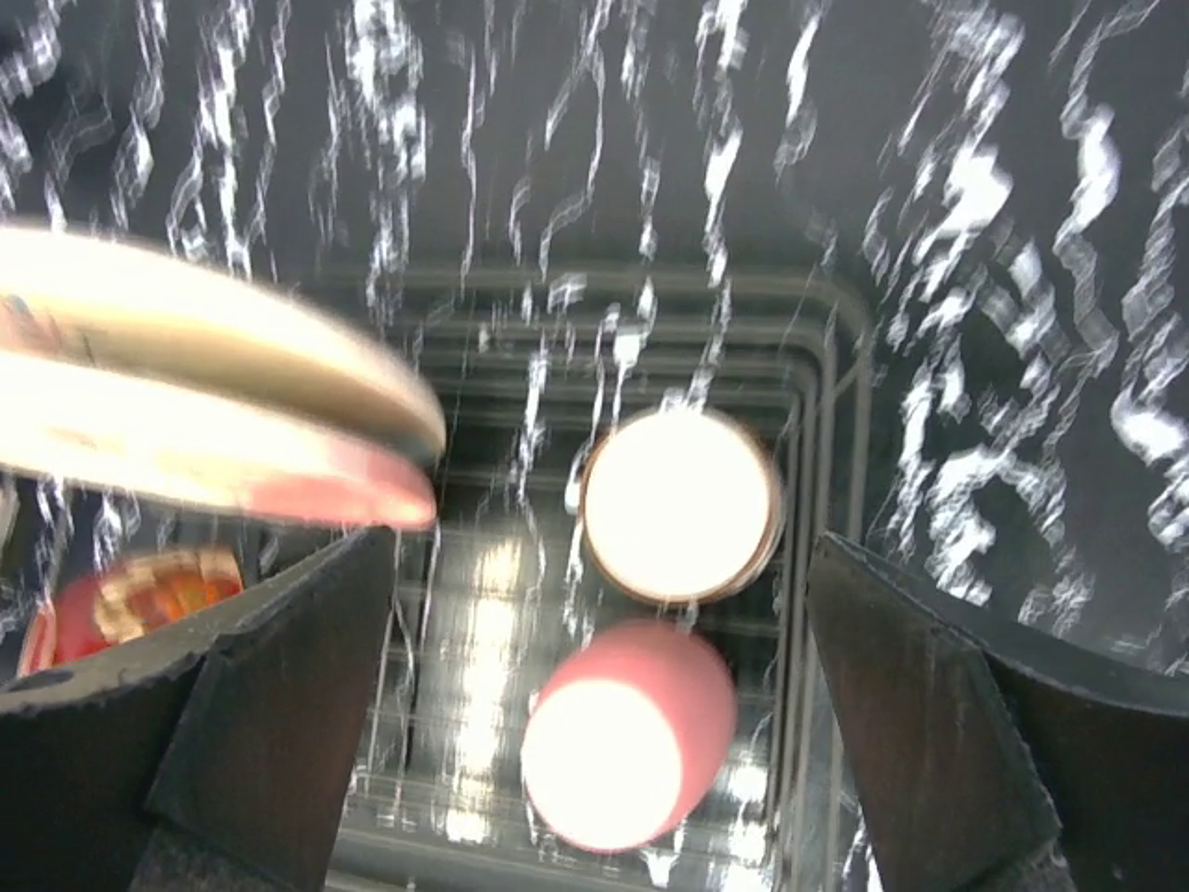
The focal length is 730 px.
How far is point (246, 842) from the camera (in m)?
0.090
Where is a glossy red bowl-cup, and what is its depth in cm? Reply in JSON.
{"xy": [628, 733], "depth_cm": 22.5}
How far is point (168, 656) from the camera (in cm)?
8.3
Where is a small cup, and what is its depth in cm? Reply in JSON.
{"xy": [682, 491], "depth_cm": 25.3}
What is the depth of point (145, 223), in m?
0.455
